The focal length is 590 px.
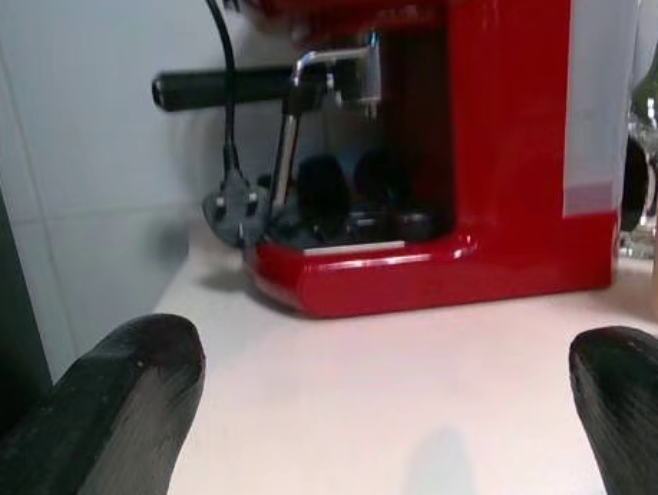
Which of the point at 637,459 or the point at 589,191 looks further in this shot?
the point at 589,191

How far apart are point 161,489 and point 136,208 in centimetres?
53.5

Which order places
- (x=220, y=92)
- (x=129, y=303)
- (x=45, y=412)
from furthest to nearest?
1. (x=129, y=303)
2. (x=220, y=92)
3. (x=45, y=412)

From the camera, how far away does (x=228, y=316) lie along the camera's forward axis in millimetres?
389

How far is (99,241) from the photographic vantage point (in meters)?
0.593

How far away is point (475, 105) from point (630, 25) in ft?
0.347

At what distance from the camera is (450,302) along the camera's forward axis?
373 mm

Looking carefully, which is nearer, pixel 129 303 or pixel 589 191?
pixel 589 191

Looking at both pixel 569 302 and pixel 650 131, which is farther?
pixel 650 131

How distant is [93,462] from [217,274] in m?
0.429

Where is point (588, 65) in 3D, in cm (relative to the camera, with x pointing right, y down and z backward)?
(15.2, -10.7, -34.6)

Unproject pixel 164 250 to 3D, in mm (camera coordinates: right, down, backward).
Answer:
(-168, 4, -600)

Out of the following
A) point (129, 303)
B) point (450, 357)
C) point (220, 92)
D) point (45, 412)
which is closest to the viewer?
point (45, 412)

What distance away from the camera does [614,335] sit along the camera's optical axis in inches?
3.62

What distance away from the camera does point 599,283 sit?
38.0 centimetres

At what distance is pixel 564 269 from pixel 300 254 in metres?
0.171

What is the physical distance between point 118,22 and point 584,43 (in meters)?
0.400

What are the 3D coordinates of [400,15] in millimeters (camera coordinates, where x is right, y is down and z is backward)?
(42, -135, -348)

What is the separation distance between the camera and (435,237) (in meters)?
0.377

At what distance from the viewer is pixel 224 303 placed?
412mm

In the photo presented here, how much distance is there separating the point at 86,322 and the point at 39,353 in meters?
0.089

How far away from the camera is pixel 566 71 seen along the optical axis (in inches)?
13.57

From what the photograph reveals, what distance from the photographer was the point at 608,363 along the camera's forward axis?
0.087 metres
